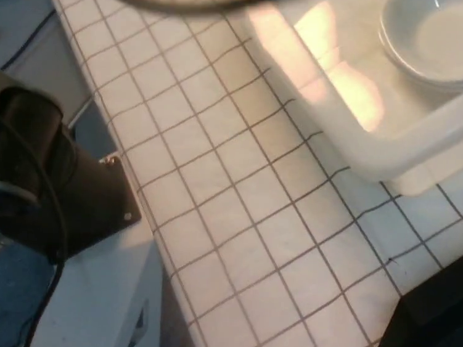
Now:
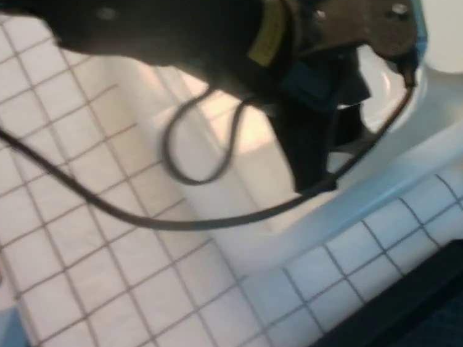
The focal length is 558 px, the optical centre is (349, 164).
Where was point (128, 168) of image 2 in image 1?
[249, 119]
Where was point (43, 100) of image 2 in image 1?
[171, 63]
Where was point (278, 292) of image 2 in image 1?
[395, 230]
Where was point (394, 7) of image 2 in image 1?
moved
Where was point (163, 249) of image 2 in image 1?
[284, 190]
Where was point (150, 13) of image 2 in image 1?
moved
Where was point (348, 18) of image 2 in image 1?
moved
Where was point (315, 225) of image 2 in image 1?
[441, 131]
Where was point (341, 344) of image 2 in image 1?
[461, 275]
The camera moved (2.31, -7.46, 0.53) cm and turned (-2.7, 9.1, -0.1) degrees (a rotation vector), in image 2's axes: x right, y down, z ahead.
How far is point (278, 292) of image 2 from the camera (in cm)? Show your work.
In image 1: (395, 230)
Lens distortion: small
With the camera's turn undone = (395, 230) rotated by (2.7, -9.1, 0.1) degrees = (306, 203)
Shift in y = 203 - 292 = -89 px
Pixels from centre = 203 - 164 = 39 px
Depth = (focal length * move down - pixels from centre * move ahead) / shift = (558 * (-7.46) - 39 * 0.53) / (-89) = (-4162.68 - 20.67) / (-89) = -4183.35 / (-89) = 47.0 cm
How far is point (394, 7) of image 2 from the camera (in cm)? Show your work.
In image 1: it moved, so can't triangulate
Depth ≈ 27.2 cm
